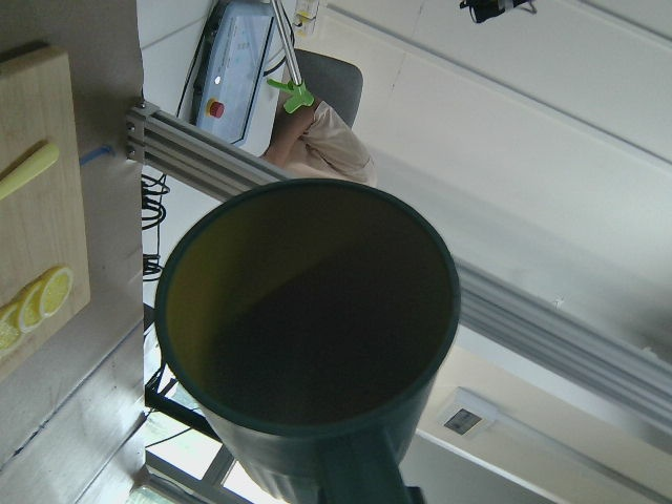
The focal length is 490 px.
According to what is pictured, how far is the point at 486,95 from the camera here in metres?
2.285

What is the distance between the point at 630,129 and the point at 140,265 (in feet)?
7.221

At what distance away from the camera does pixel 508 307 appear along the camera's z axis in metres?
0.506

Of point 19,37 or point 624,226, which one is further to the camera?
point 624,226

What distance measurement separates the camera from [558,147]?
231.5 centimetres

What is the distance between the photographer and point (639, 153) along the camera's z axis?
2.198 m

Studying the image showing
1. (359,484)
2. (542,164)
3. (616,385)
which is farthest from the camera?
(542,164)

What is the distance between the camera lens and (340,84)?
161.7 cm

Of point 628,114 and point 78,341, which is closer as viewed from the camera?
point 78,341

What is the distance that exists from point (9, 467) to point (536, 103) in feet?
7.525

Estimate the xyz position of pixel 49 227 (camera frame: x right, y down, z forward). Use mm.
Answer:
(-284, -27, 484)

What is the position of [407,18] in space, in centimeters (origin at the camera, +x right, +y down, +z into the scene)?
(32.2, -106.6, 220.0)

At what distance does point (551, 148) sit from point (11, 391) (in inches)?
92.45

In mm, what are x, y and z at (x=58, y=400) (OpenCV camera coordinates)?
(-402, 211, 704)

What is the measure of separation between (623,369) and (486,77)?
2011 mm

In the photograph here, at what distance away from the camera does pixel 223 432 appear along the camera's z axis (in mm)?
113

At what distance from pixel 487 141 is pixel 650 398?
2.088 m

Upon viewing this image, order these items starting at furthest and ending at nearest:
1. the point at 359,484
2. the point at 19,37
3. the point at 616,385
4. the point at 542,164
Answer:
the point at 542,164 > the point at 616,385 > the point at 19,37 > the point at 359,484

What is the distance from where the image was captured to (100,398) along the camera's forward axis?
0.846m

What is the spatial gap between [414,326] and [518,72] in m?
2.324

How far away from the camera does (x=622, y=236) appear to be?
248.2 cm

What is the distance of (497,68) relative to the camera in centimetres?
219.6
